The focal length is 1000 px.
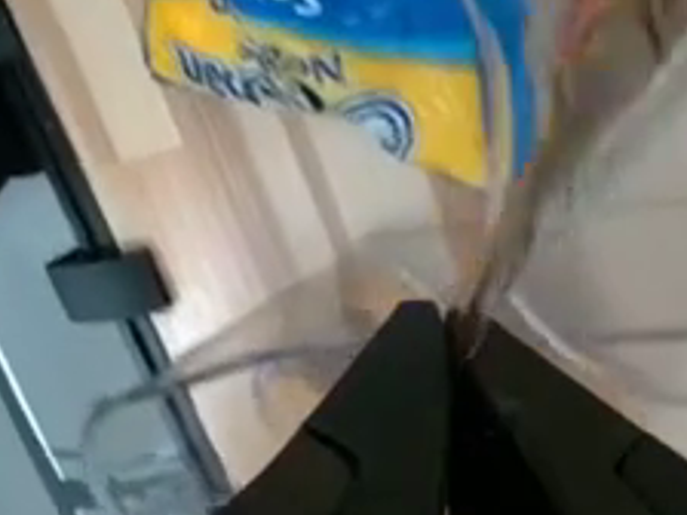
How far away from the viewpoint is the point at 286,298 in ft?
1.147

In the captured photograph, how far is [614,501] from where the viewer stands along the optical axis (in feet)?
0.214

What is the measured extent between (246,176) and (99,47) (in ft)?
0.226

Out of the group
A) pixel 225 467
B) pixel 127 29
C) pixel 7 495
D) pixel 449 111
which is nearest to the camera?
pixel 449 111

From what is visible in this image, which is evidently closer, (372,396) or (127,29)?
(372,396)

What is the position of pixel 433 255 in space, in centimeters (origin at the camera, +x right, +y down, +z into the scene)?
(2.8, -0.1, 30.9)

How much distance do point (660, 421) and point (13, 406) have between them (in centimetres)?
186.1

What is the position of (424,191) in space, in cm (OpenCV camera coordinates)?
(2.4, -2.0, 30.0)

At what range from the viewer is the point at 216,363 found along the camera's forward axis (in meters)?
0.385

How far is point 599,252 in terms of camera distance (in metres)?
0.280

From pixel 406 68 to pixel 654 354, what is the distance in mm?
113

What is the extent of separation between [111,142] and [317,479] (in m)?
0.306

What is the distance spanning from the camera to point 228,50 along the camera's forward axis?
0.276 m

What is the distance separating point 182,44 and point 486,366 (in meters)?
0.221

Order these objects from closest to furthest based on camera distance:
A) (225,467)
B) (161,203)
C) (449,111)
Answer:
1. (449,111)
2. (161,203)
3. (225,467)

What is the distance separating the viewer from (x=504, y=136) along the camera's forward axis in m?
0.243

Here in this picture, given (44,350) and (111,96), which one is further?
(44,350)

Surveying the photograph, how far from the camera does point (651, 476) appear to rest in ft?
0.225

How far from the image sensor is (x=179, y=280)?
14.70 inches

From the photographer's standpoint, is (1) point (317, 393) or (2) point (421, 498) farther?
(1) point (317, 393)

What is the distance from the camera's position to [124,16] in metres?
0.328

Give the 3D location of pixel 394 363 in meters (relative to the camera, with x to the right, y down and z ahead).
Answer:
(0.004, 0.009, 0.089)

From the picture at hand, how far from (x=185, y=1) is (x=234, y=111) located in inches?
2.10
